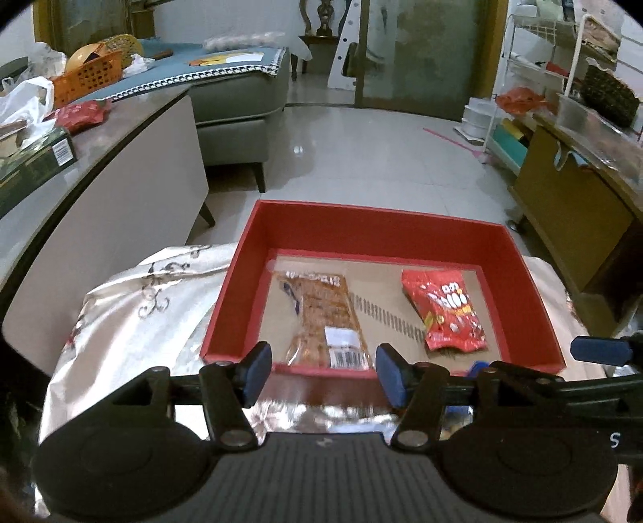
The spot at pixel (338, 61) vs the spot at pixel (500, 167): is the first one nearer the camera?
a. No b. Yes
a.
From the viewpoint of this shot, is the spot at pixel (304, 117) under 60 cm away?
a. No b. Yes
a.
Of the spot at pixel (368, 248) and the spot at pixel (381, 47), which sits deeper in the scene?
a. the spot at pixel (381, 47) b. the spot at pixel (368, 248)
a.
